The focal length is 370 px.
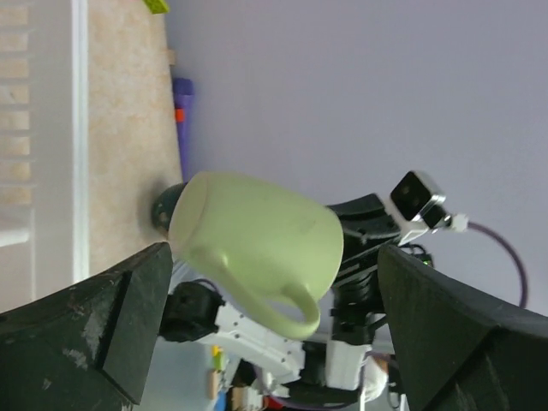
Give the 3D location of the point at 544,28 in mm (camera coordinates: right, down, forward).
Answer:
(461, -302, 627)

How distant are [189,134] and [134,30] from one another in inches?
10.26

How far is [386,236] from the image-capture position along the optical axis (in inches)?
14.13

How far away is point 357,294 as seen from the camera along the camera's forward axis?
1.383 ft

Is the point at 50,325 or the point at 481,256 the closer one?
the point at 50,325

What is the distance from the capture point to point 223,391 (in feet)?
3.477

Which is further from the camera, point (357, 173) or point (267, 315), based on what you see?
point (357, 173)

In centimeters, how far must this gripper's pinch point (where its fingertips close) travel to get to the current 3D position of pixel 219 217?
9.2

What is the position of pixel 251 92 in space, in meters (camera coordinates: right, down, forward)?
(-0.048, -0.235, 0.773)

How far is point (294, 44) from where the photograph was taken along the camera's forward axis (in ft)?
2.371

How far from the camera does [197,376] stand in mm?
905

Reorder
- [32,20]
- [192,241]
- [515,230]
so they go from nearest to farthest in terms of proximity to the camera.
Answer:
[192,241] → [32,20] → [515,230]

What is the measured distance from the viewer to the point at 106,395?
92 millimetres

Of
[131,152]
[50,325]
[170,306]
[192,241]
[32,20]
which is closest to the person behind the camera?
[50,325]

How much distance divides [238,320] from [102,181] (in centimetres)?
30.0

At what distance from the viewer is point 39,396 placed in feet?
0.218

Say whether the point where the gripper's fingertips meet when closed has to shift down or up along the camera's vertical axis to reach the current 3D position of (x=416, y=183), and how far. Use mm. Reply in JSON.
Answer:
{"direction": "up", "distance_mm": 41}

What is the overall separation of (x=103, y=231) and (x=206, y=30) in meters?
0.459

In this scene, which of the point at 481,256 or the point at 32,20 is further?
the point at 481,256

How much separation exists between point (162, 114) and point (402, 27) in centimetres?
47.4

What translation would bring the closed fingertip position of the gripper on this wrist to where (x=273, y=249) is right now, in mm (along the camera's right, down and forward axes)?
(1, 9, 89)

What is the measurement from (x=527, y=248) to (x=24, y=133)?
865mm

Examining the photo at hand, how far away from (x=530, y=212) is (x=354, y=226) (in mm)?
572

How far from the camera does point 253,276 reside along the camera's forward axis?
0.235 meters

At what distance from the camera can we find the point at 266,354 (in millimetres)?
588

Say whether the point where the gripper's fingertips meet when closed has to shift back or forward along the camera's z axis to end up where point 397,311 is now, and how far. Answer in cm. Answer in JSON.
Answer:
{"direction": "back", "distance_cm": 2.6}

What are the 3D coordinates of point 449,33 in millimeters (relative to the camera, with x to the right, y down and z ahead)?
(314, -308, 659)
